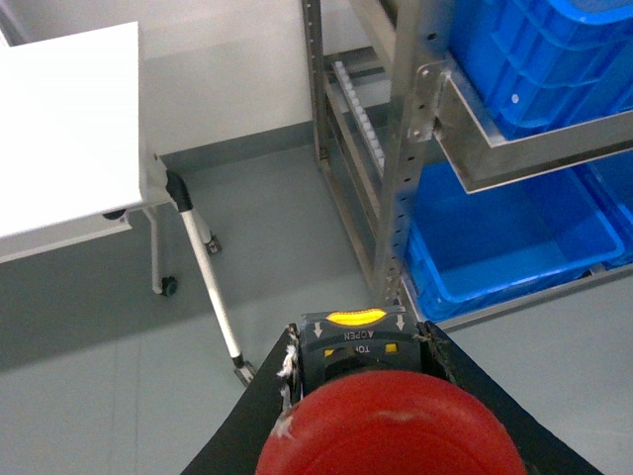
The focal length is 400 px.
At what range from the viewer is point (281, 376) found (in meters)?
0.075

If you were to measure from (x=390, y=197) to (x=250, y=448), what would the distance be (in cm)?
68.1

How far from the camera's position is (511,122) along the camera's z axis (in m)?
0.462

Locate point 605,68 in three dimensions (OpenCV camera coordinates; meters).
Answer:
(0.283, -0.183, 0.402)

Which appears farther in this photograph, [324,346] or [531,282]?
[531,282]

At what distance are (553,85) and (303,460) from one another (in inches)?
18.50

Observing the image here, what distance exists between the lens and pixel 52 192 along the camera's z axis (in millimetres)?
534

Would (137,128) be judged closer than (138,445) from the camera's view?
Yes

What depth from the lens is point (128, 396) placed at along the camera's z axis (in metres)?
1.075

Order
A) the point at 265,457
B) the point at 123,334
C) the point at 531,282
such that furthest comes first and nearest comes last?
the point at 123,334
the point at 531,282
the point at 265,457

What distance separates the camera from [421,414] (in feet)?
0.204

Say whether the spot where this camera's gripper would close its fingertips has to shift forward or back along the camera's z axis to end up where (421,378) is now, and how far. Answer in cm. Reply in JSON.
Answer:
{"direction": "back", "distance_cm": 3.2}

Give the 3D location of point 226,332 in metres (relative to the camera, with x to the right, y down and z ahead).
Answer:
(-0.248, 0.211, 1.002)

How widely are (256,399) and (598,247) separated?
104.3 cm

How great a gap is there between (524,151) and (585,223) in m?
0.555

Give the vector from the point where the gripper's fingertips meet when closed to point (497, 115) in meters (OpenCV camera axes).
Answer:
(0.199, -0.185, 0.381)

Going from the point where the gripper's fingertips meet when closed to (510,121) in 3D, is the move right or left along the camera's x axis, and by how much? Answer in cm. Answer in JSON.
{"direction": "right", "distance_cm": 20.6}

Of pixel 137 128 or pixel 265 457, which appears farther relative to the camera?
pixel 137 128

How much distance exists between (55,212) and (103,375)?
76.7 cm

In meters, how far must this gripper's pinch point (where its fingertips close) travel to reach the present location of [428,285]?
0.774

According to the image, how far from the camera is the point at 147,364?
111.8 cm

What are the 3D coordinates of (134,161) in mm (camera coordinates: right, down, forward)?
(-267, -122, 555)

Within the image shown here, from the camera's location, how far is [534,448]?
6.2 centimetres

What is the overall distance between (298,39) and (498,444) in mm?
1352

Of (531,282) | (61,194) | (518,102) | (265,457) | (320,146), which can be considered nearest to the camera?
(265,457)

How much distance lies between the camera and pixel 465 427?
6.2cm

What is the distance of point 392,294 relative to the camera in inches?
39.71
